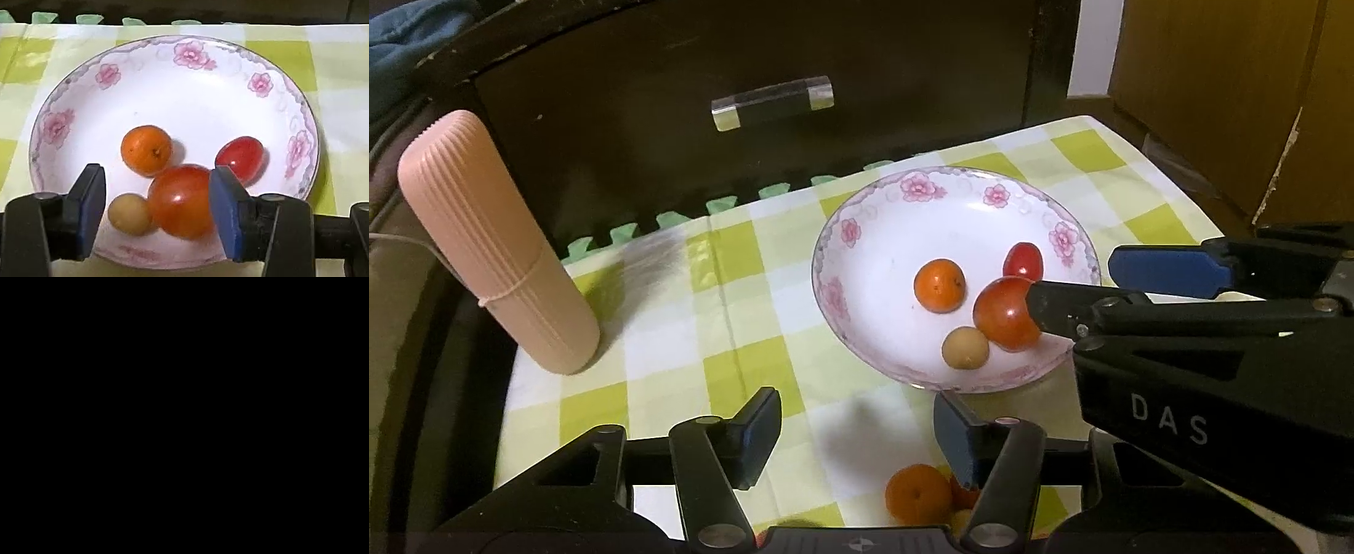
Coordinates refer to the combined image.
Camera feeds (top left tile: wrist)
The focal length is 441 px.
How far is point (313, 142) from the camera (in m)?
0.250
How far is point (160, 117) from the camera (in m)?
0.310
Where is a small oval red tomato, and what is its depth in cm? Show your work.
Location: (242, 158)
Endpoints: (224, 145), (263, 171)
Apparent size = sqrt((263 - 224)^2 + (171 - 145)^2) = 47 px
True size: about 2.9 cm
Depth = focal length * true size / apparent size = 441 * 2.9 / 47 = 27.2 cm
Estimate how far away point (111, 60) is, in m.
0.323
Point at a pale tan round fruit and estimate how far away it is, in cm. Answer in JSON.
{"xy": [130, 213], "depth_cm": 23.5}
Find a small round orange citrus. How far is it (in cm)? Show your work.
Location: (146, 149)
Endpoints: (120, 151), (172, 151)
Apparent size = 172 - 120 = 52 px
True size: about 3.2 cm
Depth = focal length * true size / apparent size = 441 * 3.2 / 52 = 27.1 cm
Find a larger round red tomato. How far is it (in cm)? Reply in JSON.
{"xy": [181, 210], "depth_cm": 22.4}
